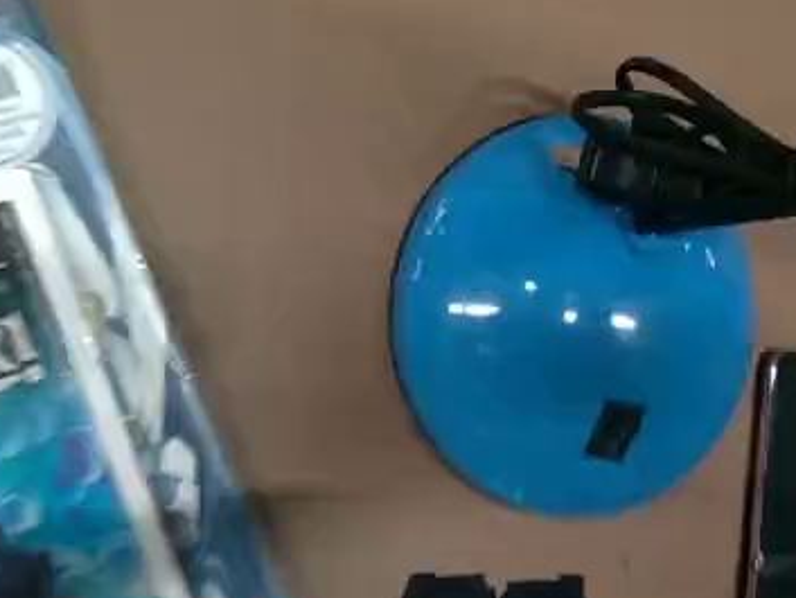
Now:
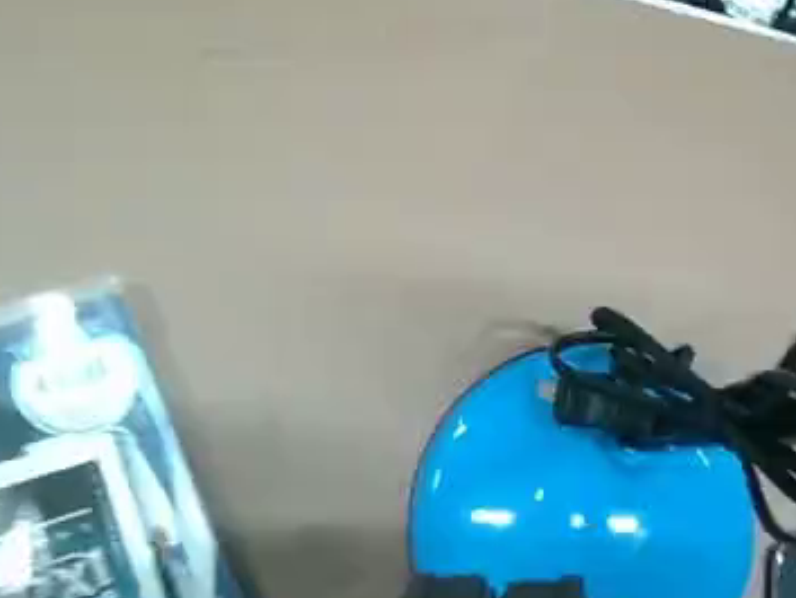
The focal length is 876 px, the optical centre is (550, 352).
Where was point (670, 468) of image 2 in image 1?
[683, 259]
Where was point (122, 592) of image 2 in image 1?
[50, 369]
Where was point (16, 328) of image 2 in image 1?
out of view
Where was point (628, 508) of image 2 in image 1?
[636, 302]
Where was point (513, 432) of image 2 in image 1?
[513, 208]
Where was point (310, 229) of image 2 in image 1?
out of view
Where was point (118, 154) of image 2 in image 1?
out of view
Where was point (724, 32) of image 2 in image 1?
out of view
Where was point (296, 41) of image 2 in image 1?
out of view
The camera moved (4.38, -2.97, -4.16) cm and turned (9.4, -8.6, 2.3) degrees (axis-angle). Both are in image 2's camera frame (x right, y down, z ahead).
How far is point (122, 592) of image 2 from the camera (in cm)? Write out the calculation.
Same point in image 1: (50, 369)
Lens distortion: small
Without the rotation = (50, 369) rotated by (-9.4, 8.6, -2.3) degrees = (209, 525)
Disparity in x = 209 − 122 = 87 px
Pixels from centre = 209 − 550 = -341 px
Depth = (focal length × move right − pixels from centre × move ahead) / disparity = (876 × 4.38 − (-341) × (-4.16)) / 87 = (3836.88 − 1418.56) / 87 = 2418.32 / 87 = 27.8 cm
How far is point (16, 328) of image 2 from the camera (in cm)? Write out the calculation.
Same point in image 1: out of view, so can't triangulate
Depth ≈ 27.8 cm
